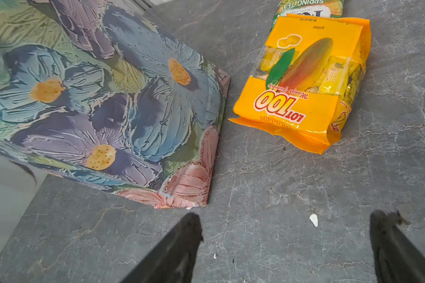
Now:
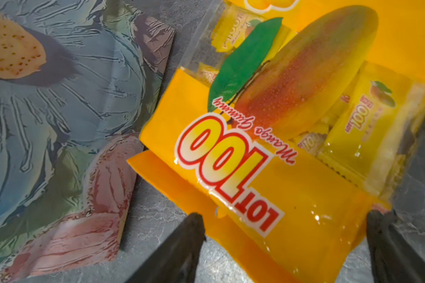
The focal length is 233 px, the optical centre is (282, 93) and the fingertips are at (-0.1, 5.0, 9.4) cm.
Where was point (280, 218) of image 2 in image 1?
[304, 117]
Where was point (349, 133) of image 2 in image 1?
[327, 81]
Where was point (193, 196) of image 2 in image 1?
[264, 125]
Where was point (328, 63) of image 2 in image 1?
[316, 60]
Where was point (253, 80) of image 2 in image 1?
[285, 74]
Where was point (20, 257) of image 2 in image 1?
[173, 177]
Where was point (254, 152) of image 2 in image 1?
[290, 98]
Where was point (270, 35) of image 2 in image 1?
[290, 55]
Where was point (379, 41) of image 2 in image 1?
[334, 48]
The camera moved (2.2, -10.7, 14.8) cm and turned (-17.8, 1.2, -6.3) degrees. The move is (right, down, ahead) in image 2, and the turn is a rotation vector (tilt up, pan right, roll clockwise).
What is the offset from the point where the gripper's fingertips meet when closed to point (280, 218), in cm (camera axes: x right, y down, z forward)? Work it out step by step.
Same point in image 1: (304, 117)
Lens distortion: small
With the camera's turn undone = (304, 117) rotated by (17.8, -1.2, 6.3) degrees = (301, 46)
Shift in y = 46 − 218 = -172 px
Pixels from centre = 46 − 93 = -47 px
Depth = (focal length × move down − pixels from centre × move ahead) / shift = (233 × (-10.7) − (-47) × 14.8) / (-172) = (-2493.1 − (-695.6)) / (-172) = -1797.5 / (-172) = 10.5 cm
Right of the camera ≈ -0.1 cm
Down from the camera ≈ 5.2 cm
Offset = (right, down, depth) − fingertips = (-0.1, 5.2, 10.5) − (-0.1, 5.0, 9.4) = (0.0, 0.2, 1.1) cm
Would closing now pinch that exact spot? maybe
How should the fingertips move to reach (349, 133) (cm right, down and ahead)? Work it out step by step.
Same point in image 1: (327, 81)
Lens distortion: small
With the camera's turn undone = (327, 81) rotated by (17.8, -1.2, 6.3) degrees = (330, 10)
Shift in y = 10 − 133 = -123 px
Pixels from centre = 10 − 93 = -83 px
Depth = (focal length × move down − pixels from centre × move ahead) / shift = (233 × (-10.7) − (-83) × 14.8) / (-123) = (-2493.1 − (-1228.4)) / (-123) = -1264.7 / (-123) = 10.3 cm
Right of the camera ≈ 2.9 cm
Down from the camera ≈ 1.6 cm
Offset = (right, down, depth) − fingertips = (2.9, 1.6, 10.3) − (-0.1, 5.0, 9.4) = (3.0, -3.4, 0.9) cm
Would closing now pinch that exact spot? no
